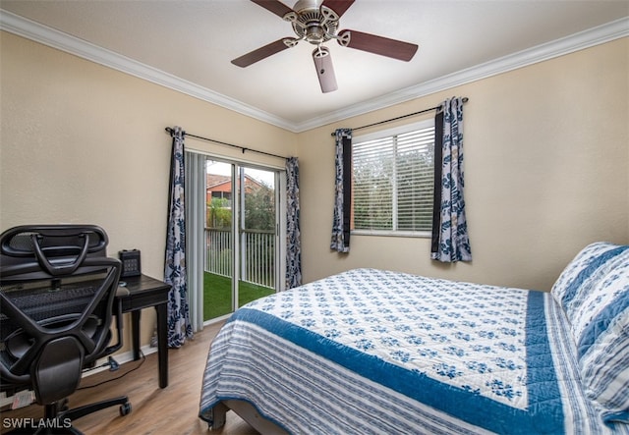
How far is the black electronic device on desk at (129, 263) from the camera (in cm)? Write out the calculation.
Endpoints: (129, 249), (129, 278)
Actual size ≈ 25.0 cm
Size in pixels = 278 − 249 = 29 px
Focal length ≈ 270 px
Distance from the camera = focal length × actual size / size in pixels = 270 × 25.0 / 29 = 232.8 cm
